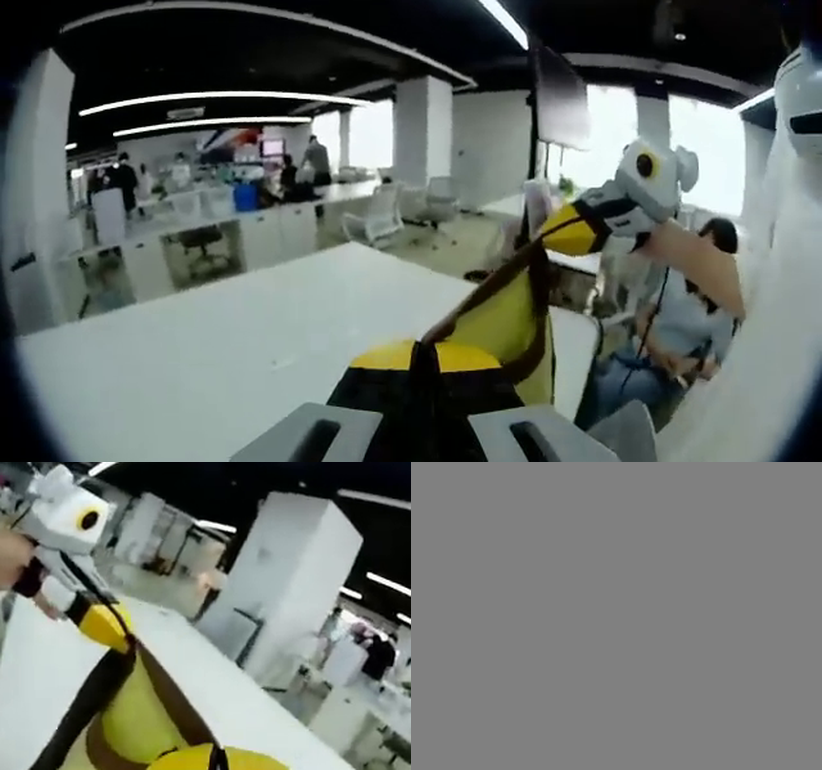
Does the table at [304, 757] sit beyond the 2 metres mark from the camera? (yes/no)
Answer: No.
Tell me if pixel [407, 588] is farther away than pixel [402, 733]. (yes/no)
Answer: Yes.
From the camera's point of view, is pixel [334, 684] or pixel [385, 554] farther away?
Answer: Pixel [385, 554].
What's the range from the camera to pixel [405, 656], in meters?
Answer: About 6.05 metres.
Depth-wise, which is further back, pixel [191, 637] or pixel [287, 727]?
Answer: Pixel [191, 637].
